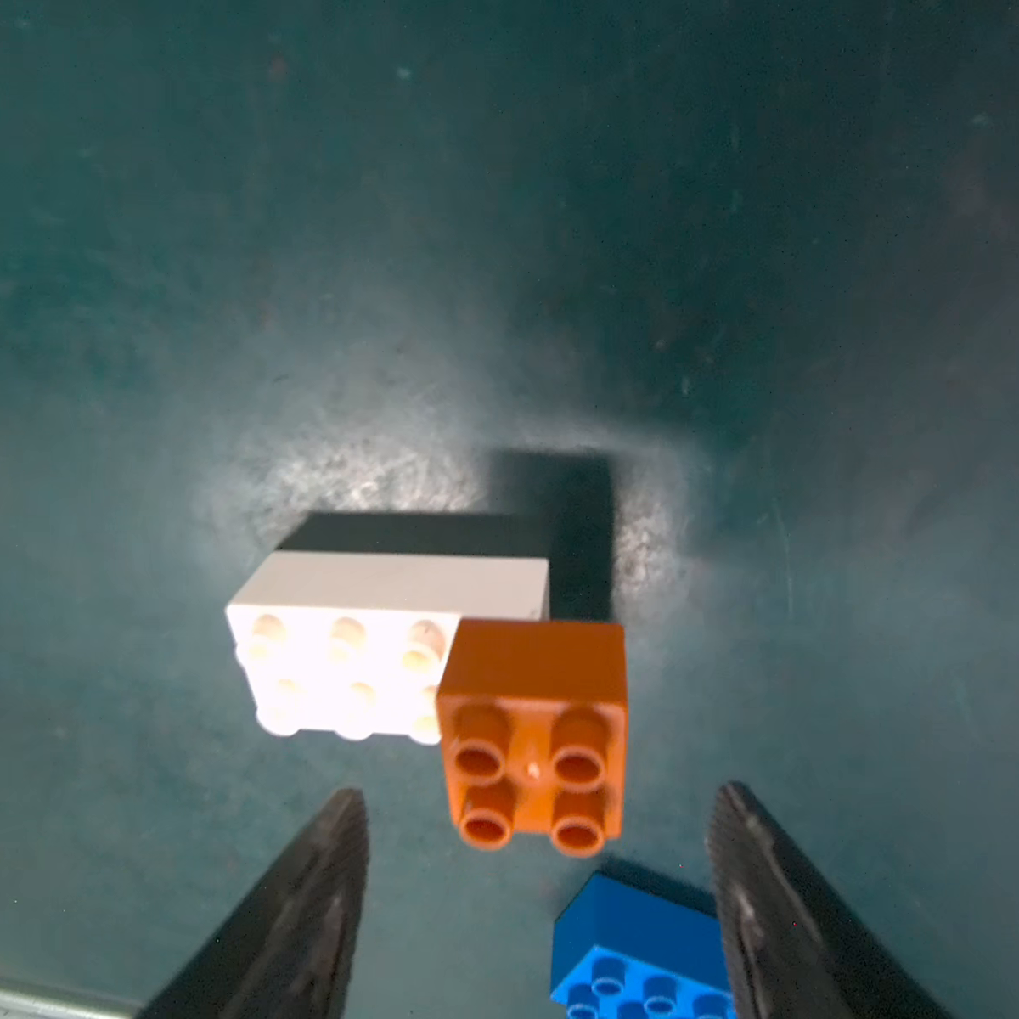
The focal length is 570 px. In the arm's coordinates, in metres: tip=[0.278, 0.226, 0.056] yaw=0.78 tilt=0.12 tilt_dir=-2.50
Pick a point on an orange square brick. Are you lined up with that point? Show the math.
Orange square brick: at (532, 688)
Going straight down, the gripper lands at: (526, 796)
Offset right in the image ≈ 0.000 m
Offset up in the image ≈ 0.020 m
Image right, in the arm's axes = (cos(yaw), sin(yaw)) = (cos(0.78), sin(0.78)) = (0.711, 0.703)
Image up, in the arm's axes = (-sin(yaw), cos(yaw)) = (-0.703, 0.711)
Move = offset right × image right + offset up × image up = 0.000 × (0.711, 0.703) + 0.020 × (-0.703, 0.711) = (-0.014, 0.014) m
Goal = tip + move = (0.278, 0.226) + (-0.014, 0.014) = (0.264, 0.240) m
Length of the move = √((-0.014)² + 0.014²) = 0.01980 m
Lined up (within 0.02 m)? 0.01980 < 0.02, so yes
